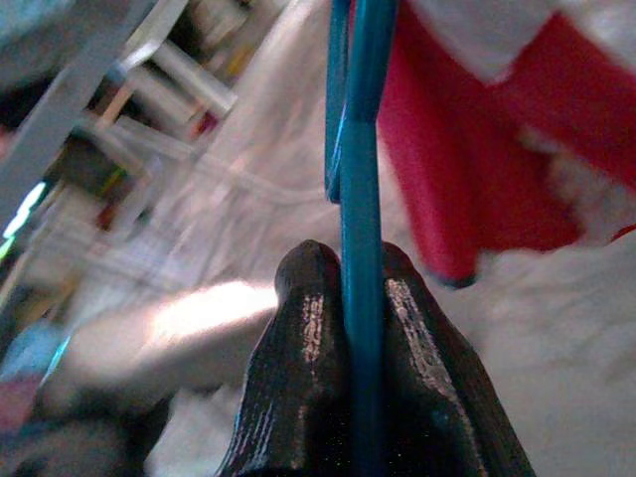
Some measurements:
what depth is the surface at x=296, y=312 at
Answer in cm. I'd say 6.6 cm.
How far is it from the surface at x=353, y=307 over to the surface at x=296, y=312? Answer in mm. About 9 mm.
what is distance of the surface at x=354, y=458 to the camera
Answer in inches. Somewhere near 2.4 in.
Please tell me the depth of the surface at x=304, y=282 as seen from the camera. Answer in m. Approximately 0.071 m.
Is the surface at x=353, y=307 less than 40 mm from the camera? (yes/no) No
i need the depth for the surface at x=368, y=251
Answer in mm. Depth: 71 mm.
